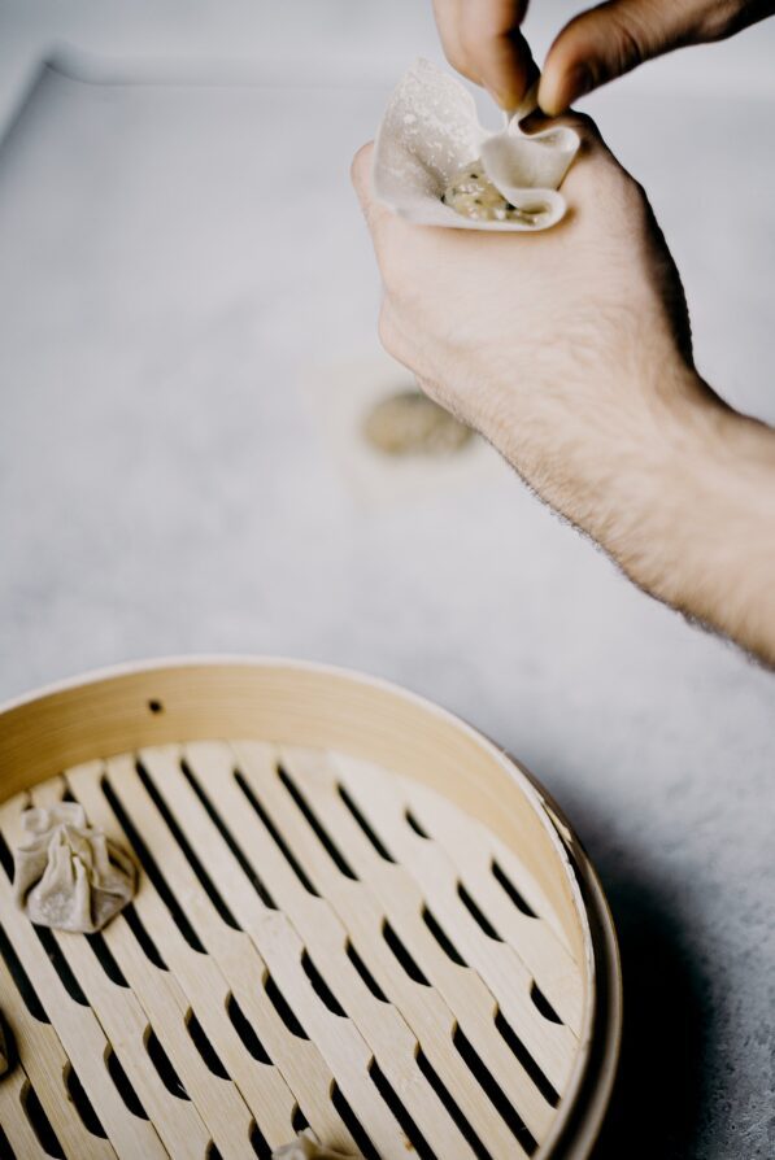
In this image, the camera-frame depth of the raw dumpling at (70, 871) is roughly 21.4 in.
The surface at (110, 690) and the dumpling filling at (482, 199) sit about 8.9 in from each other.
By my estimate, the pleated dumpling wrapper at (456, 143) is 19.8 in from the camera.
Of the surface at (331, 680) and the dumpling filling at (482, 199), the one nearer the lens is the dumpling filling at (482, 199).
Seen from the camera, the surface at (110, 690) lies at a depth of 22.7 in.
